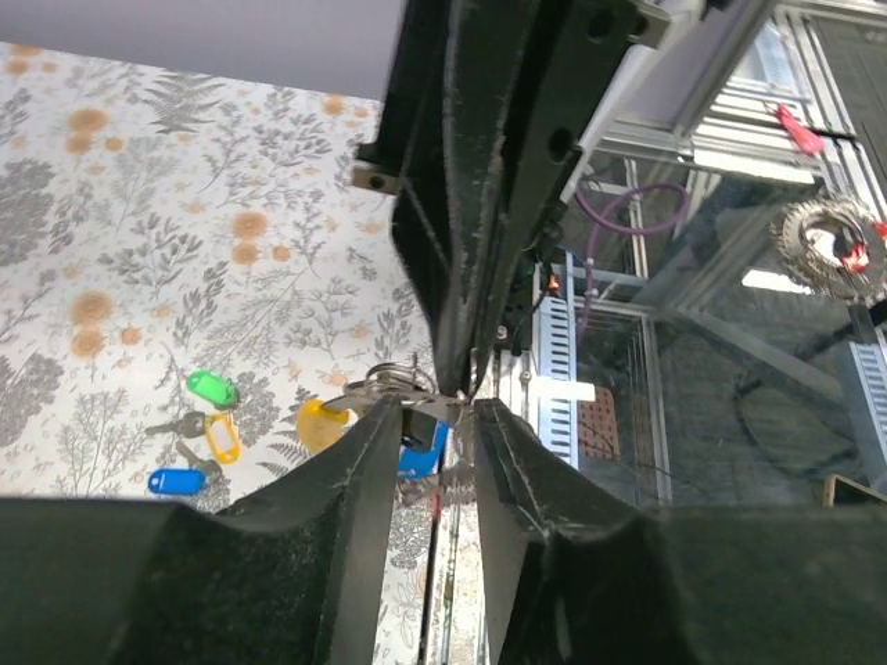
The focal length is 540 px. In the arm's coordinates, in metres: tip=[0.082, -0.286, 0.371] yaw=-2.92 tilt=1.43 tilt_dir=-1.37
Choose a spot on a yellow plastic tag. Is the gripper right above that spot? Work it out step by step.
Yellow plastic tag: pixel (223, 439)
Where the gripper would land: (387, 581)
Offset right in the image ≈ -0.155 m
Offset up in the image ≈ 0.116 m
Image right, in the arm's axes = (cos(yaw), sin(yaw)) = (cos(-2.92), sin(-2.92)) = (-0.976, -0.220)
Image up, in the arm's axes = (-sin(yaw), cos(yaw)) = (0.220, -0.976)
Move = offset right × image right + offset up × image up = -0.155 × (-0.976, -0.220) + 0.116 × (0.220, -0.976) = (0.177, -0.079) m
Target = tip + move = (0.082, -0.286) + (0.177, -0.079) = (0.259, -0.365) m
Distance to move = √(0.177² + (-0.079)²) = 0.194 m
Lined up (within 0.02 m)? 0.194 ≥ 0.02, so no
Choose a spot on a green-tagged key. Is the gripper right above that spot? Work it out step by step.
Green-tagged key: pixel (204, 384)
Where the gripper would land: (387, 581)
Offset right in the image ≈ -0.183 m
Offset up in the image ≈ 0.169 m
Image right, in the arm's axes = (cos(yaw), sin(yaw)) = (cos(-2.92), sin(-2.92)) = (-0.976, -0.220)
Image up, in the arm's axes = (-sin(yaw), cos(yaw)) = (0.220, -0.976)
Move = offset right × image right + offset up × image up = -0.183 × (-0.976, -0.220) + 0.169 × (0.220, -0.976) = (0.216, -0.125) m
Target = tip + move = (0.082, -0.286) + (0.216, -0.125) = (0.298, -0.411) m
Distance to move = √(0.216² + (-0.125)²) = 0.250 m
Lined up (within 0.02 m)? 0.250 ≥ 0.02, so no
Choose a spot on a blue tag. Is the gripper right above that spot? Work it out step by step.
Blue tag: pixel (168, 481)
Where the gripper would land: (387, 581)
Offset right in the image ≈ -0.195 m
Offset up in the image ≈ 0.076 m
Image right, in the arm's axes = (cos(yaw), sin(yaw)) = (cos(-2.92), sin(-2.92)) = (-0.976, -0.220)
Image up, in the arm's axes = (-sin(yaw), cos(yaw)) = (0.220, -0.976)
Move = offset right × image right + offset up × image up = -0.195 × (-0.976, -0.220) + 0.076 × (0.220, -0.976) = (0.207, -0.031) m
Target = tip + move = (0.082, -0.286) + (0.207, -0.031) = (0.289, -0.317) m
Distance to move = √(0.207² + (-0.031)²) = 0.209 m
Lined up (within 0.02 m)? 0.209 ≥ 0.02, so no
